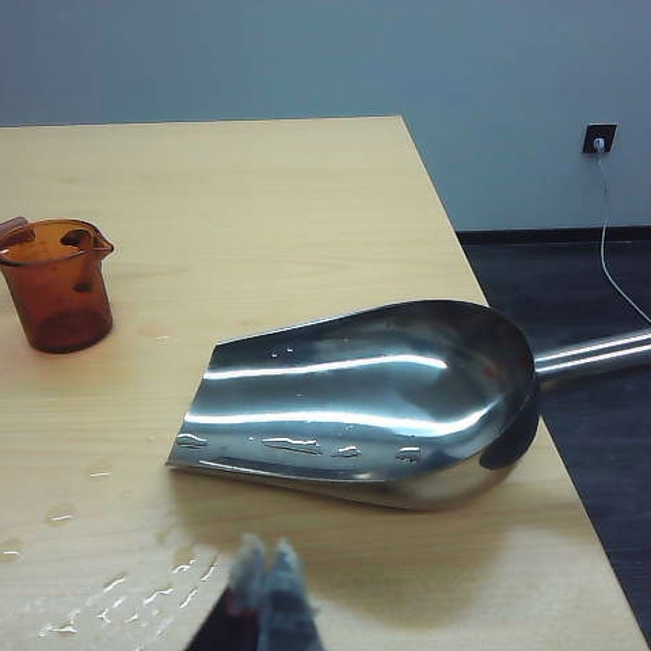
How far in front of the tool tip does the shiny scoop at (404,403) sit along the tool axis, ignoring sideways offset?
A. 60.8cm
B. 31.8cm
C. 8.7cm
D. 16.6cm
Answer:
D
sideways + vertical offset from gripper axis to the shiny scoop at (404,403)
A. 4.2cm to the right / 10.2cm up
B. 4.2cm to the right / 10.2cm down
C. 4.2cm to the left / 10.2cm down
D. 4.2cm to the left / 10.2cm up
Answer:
B
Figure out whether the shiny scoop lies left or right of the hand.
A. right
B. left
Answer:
A
